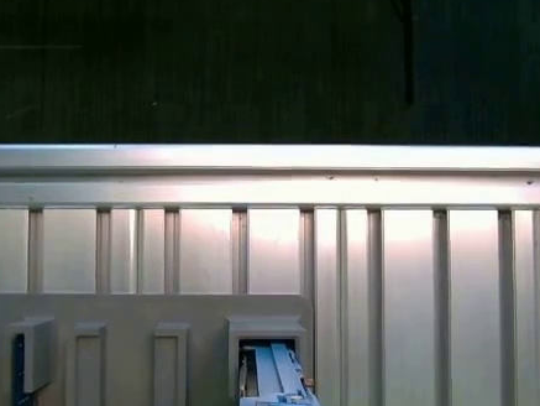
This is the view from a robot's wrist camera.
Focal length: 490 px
Am I right that the spot at pixel <405, 98> is closer to the camera than the plate at <122, 316>, or not?
=> no
Of the two, the spot at pixel <262, 100> and the spot at pixel <367, 219>, which is closest to the camera?
=> spot at pixel <367, 219>
Let me know whether the spot at pixel <426, 343> is farther from the camera than 20 inches.
=> no
How much distance separates the camera from the spot at pixel <223, 228> (inches)?
=> 11.2
Give an estimate of the distance between the spot at pixel <367, 219> and the plate at <122, 316>. In inches, please.
=> 6.0
What's the distance to the spot at pixel <210, 212> from the camera position (inches)?
=> 11.3
